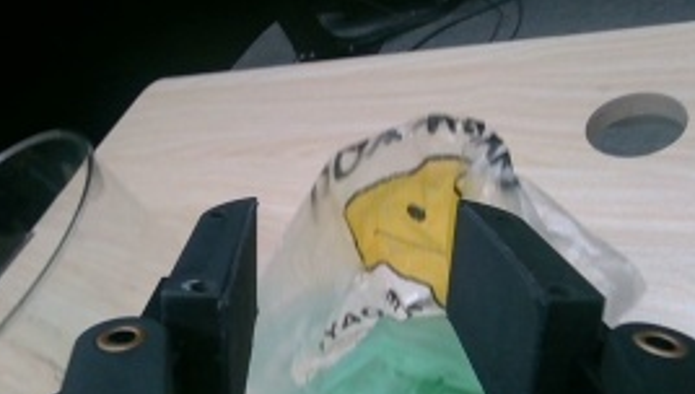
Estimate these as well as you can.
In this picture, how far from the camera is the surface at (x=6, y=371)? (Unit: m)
0.208 metres
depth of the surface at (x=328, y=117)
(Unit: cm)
46.8 centimetres
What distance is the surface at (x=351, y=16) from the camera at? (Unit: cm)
178.5 centimetres
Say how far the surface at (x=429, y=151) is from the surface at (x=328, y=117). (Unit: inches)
10.7 inches
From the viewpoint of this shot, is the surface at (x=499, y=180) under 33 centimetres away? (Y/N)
Y
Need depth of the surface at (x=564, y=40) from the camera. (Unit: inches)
15.8 inches
